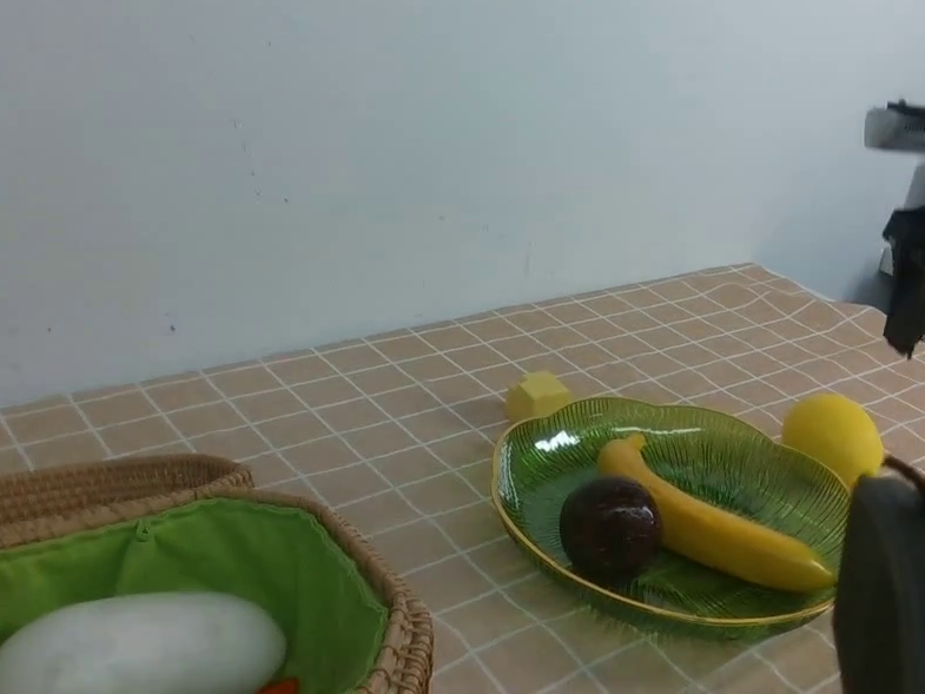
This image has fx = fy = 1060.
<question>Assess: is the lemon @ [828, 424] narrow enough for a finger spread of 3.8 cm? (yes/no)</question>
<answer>no</answer>
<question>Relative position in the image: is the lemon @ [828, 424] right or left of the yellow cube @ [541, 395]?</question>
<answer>right</answer>
